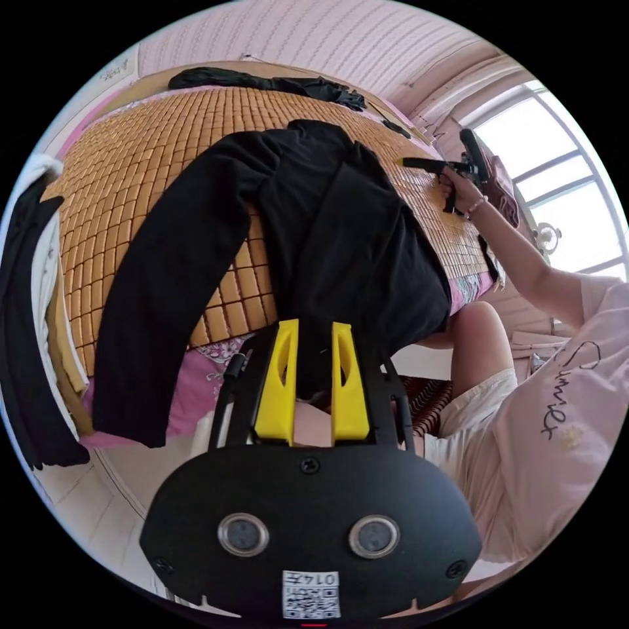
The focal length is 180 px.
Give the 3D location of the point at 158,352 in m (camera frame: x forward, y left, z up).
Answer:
(0.192, 0.212, -0.043)

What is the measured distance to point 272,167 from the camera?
0.928 feet

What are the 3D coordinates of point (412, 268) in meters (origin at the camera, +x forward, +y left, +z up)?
(0.424, -0.247, 0.132)

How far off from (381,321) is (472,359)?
390 millimetres

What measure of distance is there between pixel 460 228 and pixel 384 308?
2.654 ft

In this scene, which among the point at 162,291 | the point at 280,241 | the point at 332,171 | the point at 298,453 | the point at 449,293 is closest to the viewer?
the point at 298,453

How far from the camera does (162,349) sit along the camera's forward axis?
195mm

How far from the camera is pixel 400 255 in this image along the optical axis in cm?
40.7

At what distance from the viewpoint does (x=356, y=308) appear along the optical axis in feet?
1.092

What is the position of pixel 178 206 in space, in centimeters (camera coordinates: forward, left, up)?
(21.2, 22.1, 18.3)

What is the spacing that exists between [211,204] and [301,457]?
0.336 meters

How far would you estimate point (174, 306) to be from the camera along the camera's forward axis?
20.6cm

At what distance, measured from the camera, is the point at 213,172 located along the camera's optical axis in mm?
235

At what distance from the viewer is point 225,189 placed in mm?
235

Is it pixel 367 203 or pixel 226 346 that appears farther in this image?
pixel 367 203

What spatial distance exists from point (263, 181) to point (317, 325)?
0.870ft

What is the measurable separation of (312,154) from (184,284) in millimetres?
431

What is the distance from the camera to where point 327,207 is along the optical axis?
33.5 centimetres

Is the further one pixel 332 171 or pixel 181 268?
pixel 332 171

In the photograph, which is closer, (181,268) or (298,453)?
(298,453)

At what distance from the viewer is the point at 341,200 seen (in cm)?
35.6

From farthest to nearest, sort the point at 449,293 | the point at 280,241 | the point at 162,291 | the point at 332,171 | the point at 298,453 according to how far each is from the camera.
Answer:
the point at 449,293
the point at 332,171
the point at 280,241
the point at 162,291
the point at 298,453

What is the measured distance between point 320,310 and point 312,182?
28.1cm
